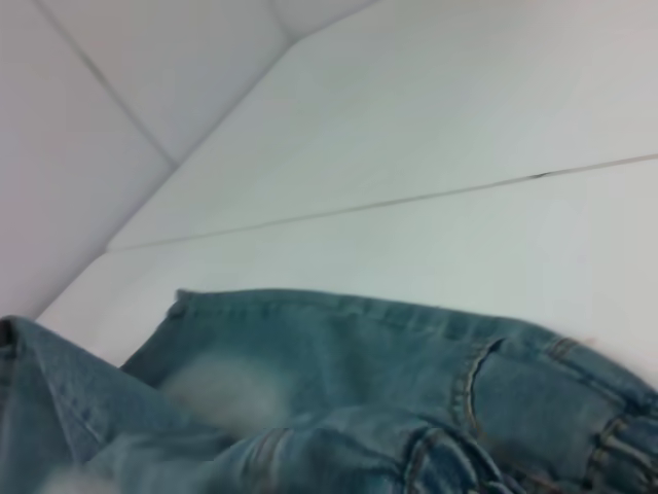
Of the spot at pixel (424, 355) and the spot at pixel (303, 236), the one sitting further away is the spot at pixel (303, 236).
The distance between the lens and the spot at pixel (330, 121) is 79.9 centimeters.
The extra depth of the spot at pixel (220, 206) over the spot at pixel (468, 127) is 23.8 centimeters.
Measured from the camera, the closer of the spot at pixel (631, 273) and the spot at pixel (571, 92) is the spot at pixel (631, 273).
